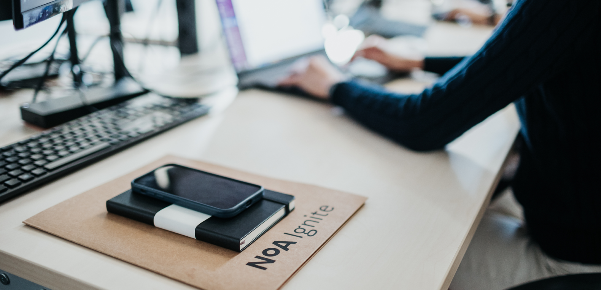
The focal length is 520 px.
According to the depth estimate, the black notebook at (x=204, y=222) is 24 inches from the camera.
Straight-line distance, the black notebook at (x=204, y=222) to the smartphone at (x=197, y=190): 2 inches.
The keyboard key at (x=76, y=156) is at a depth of 30 inches.
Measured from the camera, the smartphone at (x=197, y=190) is 26 inches away.
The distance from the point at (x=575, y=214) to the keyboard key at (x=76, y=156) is 31 inches.
